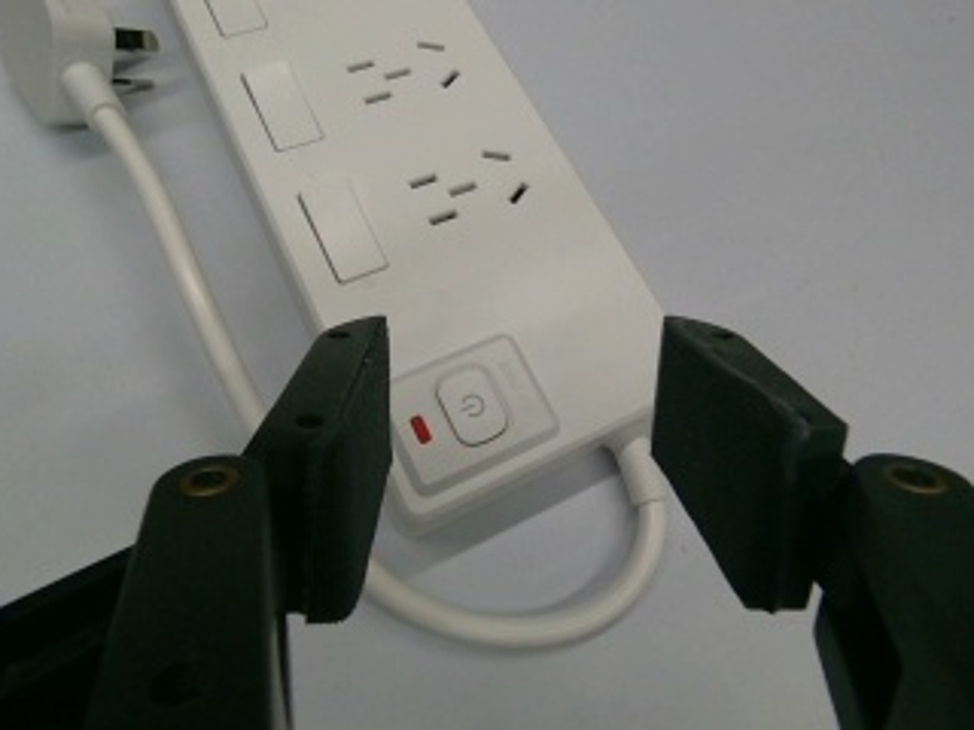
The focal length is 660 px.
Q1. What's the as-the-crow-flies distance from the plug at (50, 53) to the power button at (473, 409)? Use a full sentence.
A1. The actual distance between the plug and the power button is close to 0.15 m.

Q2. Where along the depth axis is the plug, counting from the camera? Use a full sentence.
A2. The distance from the camera to the plug comes out to 0.18 m.

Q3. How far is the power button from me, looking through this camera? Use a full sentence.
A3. The scene depth at the power button is 0.16 m.

